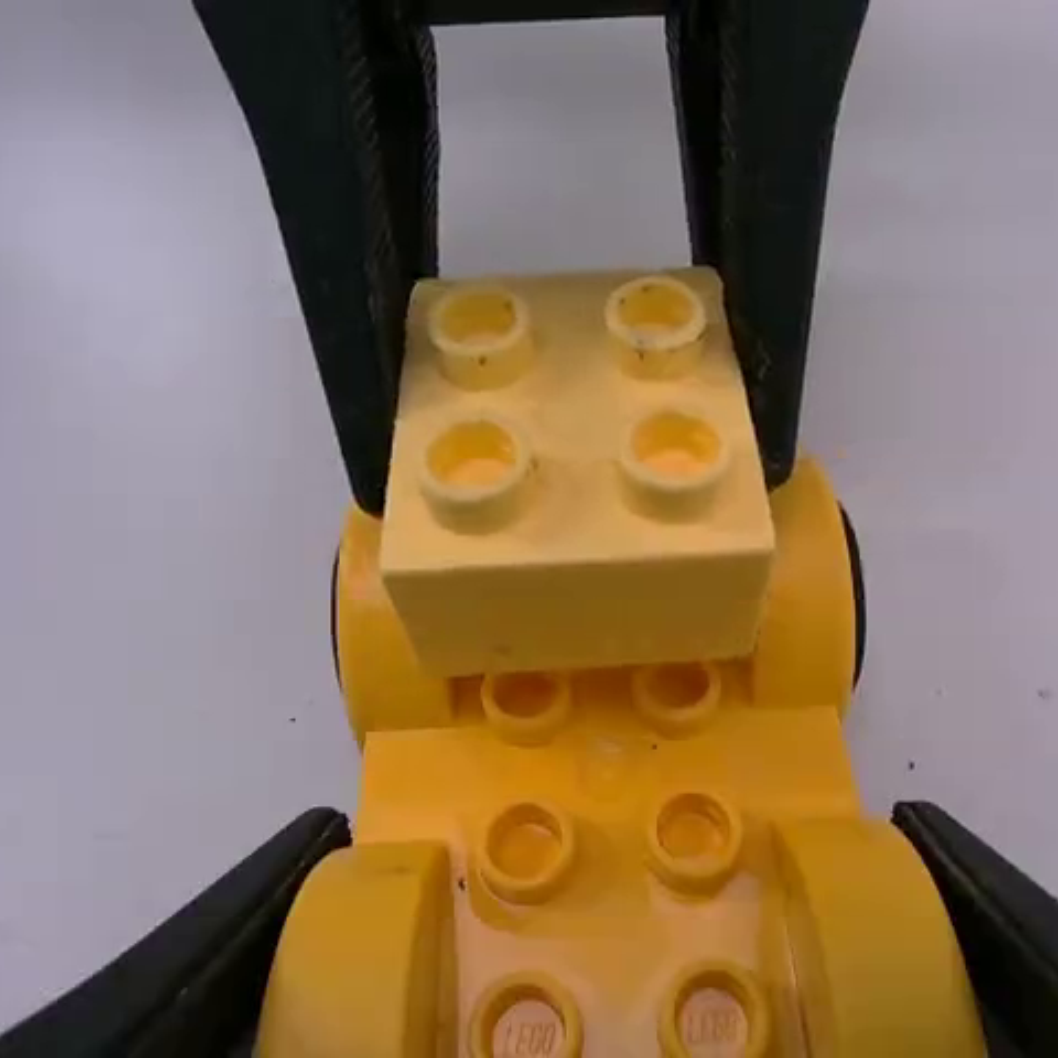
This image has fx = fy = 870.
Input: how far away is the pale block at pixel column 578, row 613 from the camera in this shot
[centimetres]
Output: 7.5
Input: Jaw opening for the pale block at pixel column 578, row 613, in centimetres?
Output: 3.2
